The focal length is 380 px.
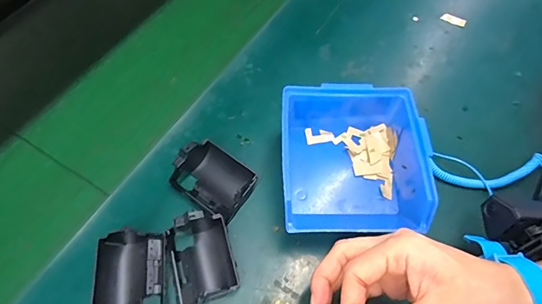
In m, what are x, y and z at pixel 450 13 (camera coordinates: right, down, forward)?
(0.237, -0.183, 0.505)

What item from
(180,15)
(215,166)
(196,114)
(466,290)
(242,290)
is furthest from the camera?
(180,15)

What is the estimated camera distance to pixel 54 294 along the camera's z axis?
320 mm

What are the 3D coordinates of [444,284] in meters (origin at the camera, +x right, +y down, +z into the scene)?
(0.107, 0.082, 0.235)

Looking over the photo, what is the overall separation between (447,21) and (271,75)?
0.812ft

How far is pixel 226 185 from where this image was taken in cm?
36.0

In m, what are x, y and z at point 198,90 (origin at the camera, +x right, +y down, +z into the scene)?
(-0.085, -0.072, 0.448)

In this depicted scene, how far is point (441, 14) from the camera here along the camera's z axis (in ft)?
1.659

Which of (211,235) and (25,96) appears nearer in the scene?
(211,235)

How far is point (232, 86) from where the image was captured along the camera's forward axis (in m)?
0.434

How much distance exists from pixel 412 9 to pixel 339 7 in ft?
0.321

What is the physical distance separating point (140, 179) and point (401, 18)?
384 millimetres

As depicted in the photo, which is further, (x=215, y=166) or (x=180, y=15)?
(x=180, y=15)

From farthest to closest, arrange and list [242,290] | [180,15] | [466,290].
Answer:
1. [180,15]
2. [242,290]
3. [466,290]

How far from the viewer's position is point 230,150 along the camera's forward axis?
1.301 feet

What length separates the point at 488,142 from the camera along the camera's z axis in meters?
0.415

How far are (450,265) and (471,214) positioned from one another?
172 mm

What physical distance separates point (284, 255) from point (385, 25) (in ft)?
1.075

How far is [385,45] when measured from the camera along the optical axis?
476 mm

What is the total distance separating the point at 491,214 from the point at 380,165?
0.110 metres

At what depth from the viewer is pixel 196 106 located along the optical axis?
416 millimetres

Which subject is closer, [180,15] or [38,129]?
[38,129]

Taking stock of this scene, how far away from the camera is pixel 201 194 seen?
1.193 ft
